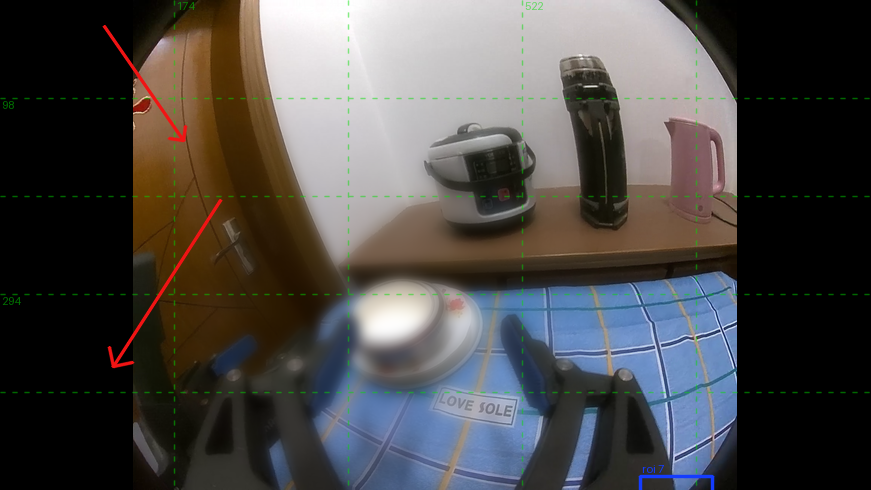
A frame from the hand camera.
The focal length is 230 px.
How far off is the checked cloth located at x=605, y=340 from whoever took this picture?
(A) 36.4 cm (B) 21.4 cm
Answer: (B) 21.4 cm
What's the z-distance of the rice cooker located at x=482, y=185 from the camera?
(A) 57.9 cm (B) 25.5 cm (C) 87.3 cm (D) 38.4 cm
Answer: (D) 38.4 cm
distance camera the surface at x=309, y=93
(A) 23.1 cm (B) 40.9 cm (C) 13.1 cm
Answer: (B) 40.9 cm
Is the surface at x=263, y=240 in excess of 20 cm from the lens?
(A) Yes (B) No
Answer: (A) Yes
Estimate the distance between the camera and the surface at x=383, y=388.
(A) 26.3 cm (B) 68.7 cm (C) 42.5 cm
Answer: (A) 26.3 cm
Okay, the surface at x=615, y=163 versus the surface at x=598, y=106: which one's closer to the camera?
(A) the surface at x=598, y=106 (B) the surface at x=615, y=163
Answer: (A) the surface at x=598, y=106
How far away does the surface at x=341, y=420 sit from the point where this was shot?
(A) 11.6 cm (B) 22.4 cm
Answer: (B) 22.4 cm
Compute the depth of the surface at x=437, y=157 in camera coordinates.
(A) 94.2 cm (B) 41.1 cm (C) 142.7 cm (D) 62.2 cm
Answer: (B) 41.1 cm
